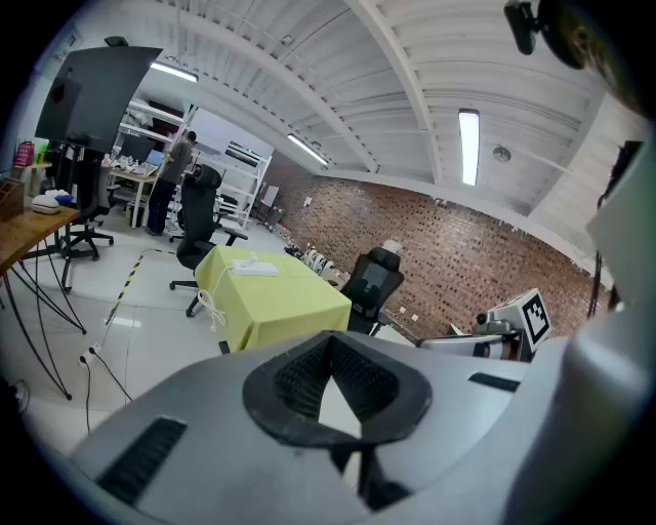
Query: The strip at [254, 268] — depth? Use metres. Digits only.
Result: 0.669
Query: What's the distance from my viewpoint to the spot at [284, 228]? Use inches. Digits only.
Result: 197.5
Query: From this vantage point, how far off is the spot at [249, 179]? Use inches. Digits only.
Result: 160.0
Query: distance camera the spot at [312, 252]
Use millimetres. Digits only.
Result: 3676
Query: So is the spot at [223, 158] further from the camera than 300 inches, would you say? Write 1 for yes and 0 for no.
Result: 0
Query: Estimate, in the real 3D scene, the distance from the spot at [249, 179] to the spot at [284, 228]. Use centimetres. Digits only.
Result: 187.5
